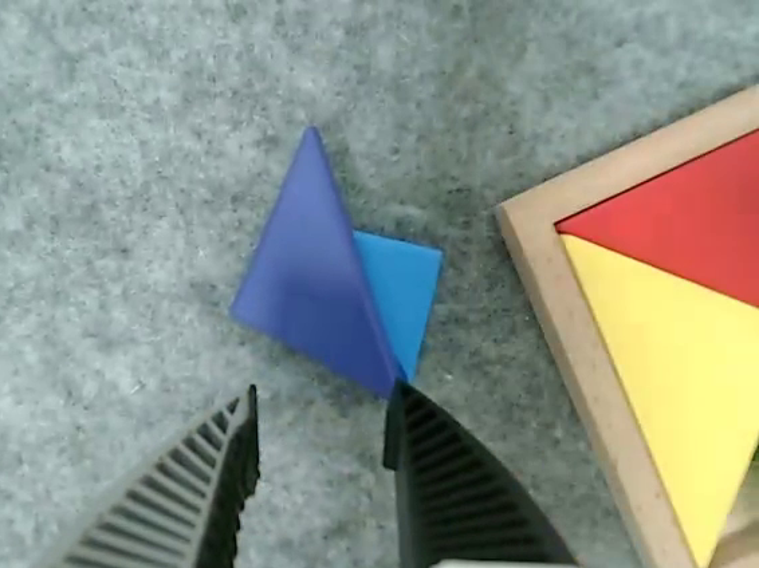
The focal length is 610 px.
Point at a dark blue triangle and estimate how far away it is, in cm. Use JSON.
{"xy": [305, 294], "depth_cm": 14.0}
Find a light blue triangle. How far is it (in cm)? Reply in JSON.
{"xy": [402, 271], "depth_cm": 14.3}
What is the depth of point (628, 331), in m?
0.144
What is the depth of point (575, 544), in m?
0.164
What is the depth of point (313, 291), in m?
0.140
